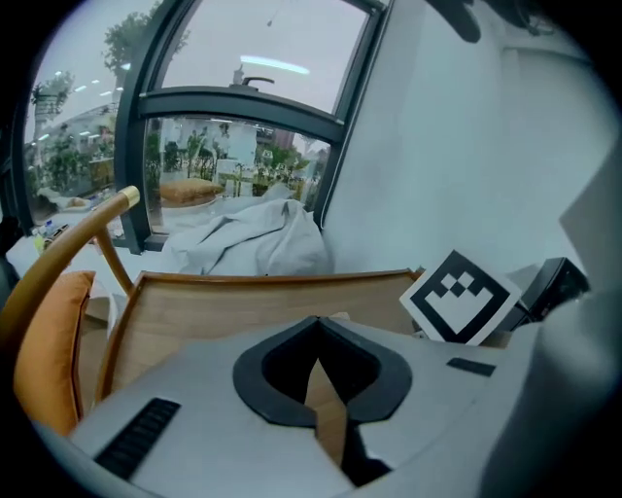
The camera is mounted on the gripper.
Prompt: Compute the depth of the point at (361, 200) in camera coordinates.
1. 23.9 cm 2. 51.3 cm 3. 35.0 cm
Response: 2.

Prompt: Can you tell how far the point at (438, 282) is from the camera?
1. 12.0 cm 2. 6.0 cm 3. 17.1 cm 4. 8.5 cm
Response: 4.

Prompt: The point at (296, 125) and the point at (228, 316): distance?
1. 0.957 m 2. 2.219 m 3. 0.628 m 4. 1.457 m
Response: 3.

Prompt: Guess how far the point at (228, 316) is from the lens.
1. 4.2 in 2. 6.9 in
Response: 2.

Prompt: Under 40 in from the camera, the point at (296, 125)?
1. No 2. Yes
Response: 2.

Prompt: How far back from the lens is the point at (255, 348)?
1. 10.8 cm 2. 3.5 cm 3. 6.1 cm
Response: 3.

